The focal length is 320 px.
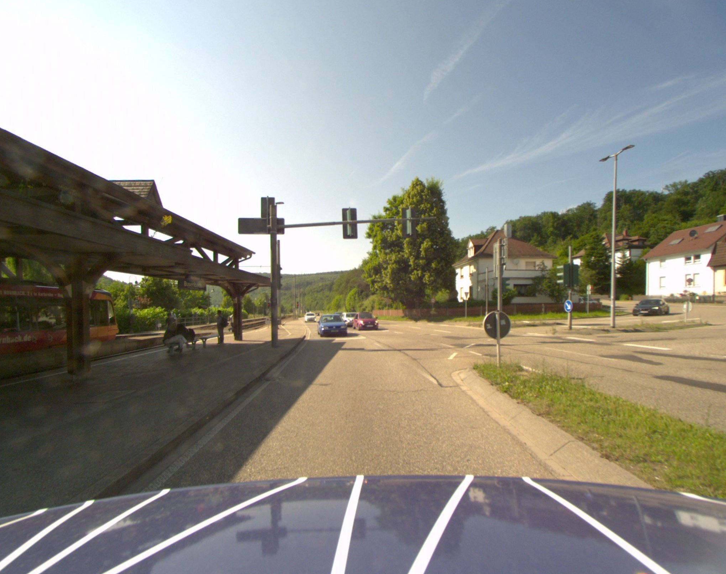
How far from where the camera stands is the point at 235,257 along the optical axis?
17.4 metres

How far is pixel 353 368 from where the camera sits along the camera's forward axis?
31.3 ft

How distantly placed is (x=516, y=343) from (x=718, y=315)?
73.5 ft

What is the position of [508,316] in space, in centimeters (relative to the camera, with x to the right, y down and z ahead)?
(1457, 295, 3237)

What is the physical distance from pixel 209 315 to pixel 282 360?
1769 inches

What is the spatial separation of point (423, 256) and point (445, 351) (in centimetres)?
2661

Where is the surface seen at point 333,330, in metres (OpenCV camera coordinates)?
(-1.81, 2.66, 19.60)

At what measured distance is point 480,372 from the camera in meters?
6.71

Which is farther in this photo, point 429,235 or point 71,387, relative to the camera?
point 429,235

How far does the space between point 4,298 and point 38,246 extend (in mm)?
11552

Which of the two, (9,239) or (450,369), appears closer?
(9,239)

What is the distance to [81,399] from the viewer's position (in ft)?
21.3

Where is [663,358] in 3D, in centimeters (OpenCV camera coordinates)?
(838, 199, 893)

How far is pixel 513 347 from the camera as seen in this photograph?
12050mm

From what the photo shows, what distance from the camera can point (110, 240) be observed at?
665 centimetres

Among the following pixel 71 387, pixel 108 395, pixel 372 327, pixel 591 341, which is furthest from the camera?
pixel 372 327

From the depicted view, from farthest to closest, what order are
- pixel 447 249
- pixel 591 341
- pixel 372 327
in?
pixel 447 249 > pixel 372 327 > pixel 591 341

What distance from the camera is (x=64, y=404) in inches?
242

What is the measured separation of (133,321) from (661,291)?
6618 cm

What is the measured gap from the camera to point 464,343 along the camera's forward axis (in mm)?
14033

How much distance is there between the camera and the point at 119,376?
8.98 meters

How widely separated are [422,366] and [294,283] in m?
58.7
